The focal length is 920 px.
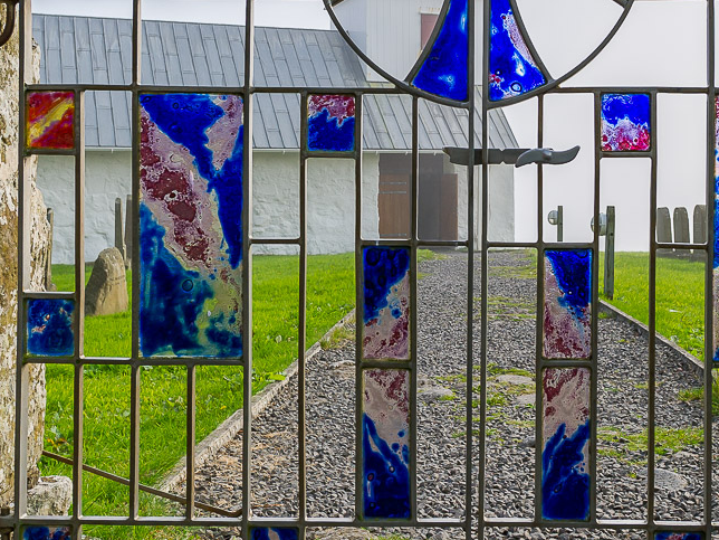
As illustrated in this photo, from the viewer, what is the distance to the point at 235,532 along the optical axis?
14.5 feet

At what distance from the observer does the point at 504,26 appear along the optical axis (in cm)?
306

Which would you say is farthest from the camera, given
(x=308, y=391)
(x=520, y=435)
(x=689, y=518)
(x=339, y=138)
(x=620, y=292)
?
(x=620, y=292)

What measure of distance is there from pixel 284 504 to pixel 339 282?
337 inches

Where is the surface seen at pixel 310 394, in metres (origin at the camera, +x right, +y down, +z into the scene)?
(-0.35, 0.93, 7.19)

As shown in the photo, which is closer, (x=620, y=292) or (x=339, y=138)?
(x=339, y=138)

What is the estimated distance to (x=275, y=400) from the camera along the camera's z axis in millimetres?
6922

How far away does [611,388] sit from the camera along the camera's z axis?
22.8 feet

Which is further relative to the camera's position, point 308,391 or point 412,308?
point 308,391

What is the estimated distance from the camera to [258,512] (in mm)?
4635

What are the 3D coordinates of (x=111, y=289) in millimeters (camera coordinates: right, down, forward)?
(-2761, 191, 10844)

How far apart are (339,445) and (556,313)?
2.91 meters

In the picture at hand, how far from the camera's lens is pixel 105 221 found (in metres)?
17.6

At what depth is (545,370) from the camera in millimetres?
3154

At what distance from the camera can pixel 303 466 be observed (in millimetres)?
3162

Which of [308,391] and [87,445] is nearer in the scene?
[87,445]

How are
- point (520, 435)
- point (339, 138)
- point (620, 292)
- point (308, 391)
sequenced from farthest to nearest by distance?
point (620, 292), point (308, 391), point (520, 435), point (339, 138)

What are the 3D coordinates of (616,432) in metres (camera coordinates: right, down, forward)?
(1.66, 1.04, 5.86)

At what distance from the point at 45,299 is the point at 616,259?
16.1 meters

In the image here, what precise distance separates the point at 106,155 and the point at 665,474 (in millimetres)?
13583

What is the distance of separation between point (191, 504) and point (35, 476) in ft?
2.89

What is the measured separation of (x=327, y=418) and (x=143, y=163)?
139 inches

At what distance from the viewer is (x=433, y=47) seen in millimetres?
3085
